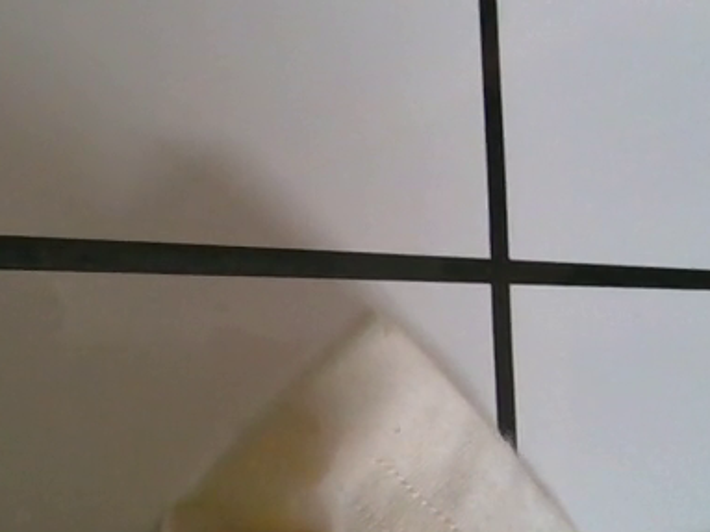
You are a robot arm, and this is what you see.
[request] How far apart, point to point, are the point at <659, 523> and the point at <488, 412> (mm)?
[reply] They're about 44 millimetres apart.
[request] From this vantage point, how far off is the point at <599, 164> (mm)?
[reply] About 133 millimetres.
[request] Is the point at <197, 177> more in the foreground than the point at <608, 47>?
[reply] yes
[request] Which is closer to where the photo was taken from, the point at <355, 319> or the point at <659, 523>?
[reply] The point at <355, 319> is nearer.
[request] What's the z-distance of the point at <180, 453> from the camera (mm)?
[reply] 89 millimetres.
